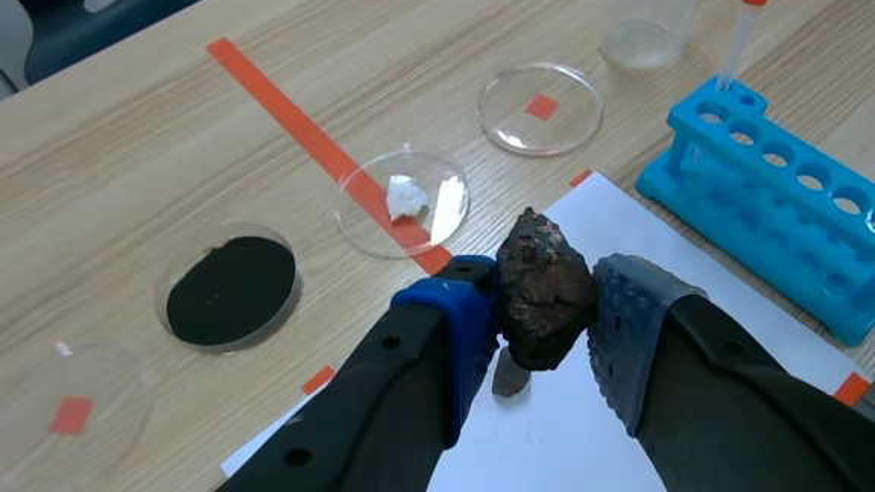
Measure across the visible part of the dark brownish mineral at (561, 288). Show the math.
Physical span ≈ 2.2 cm
Endpoints: (501, 290), (595, 287)
Apparent span = sqrt((595 - 501)^2 + (290 - 287)^2) = 94 px
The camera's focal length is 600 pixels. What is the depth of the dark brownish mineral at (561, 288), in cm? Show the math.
Distance from the camera = focal length * physical span / apparent span = 600 * 2.2 / 94 = 14.0 cm
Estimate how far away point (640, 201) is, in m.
0.394
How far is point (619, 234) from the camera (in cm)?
38.0
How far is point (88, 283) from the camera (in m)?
0.377
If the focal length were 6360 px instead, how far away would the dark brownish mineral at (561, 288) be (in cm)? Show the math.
Distance from the camera = focal length * physical span / apparent span = 6360 * 2.2 / 94 = 148.9 cm
